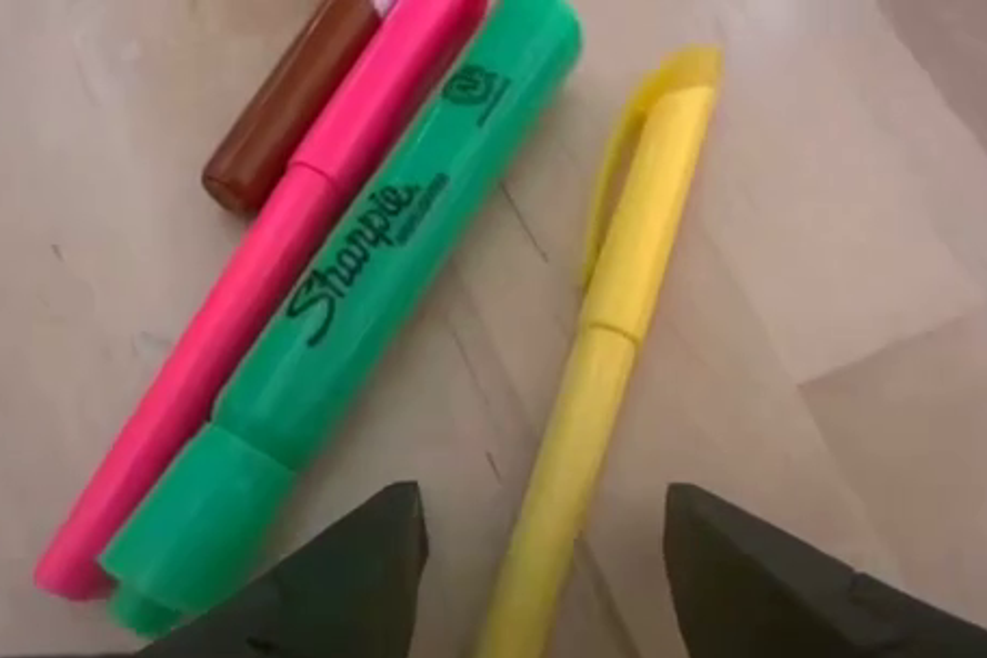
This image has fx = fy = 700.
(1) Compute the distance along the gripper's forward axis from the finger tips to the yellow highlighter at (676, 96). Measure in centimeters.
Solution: About 4.1 cm.
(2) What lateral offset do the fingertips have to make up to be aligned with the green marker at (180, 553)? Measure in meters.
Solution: 0.049 m left.
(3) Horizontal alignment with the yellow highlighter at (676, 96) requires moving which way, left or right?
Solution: Right.
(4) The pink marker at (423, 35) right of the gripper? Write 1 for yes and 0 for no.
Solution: 0
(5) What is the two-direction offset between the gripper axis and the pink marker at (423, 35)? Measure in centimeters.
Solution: 2.0 cm left, 7.0 cm up.
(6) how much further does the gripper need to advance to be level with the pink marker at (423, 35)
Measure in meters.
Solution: About 0.031 m.
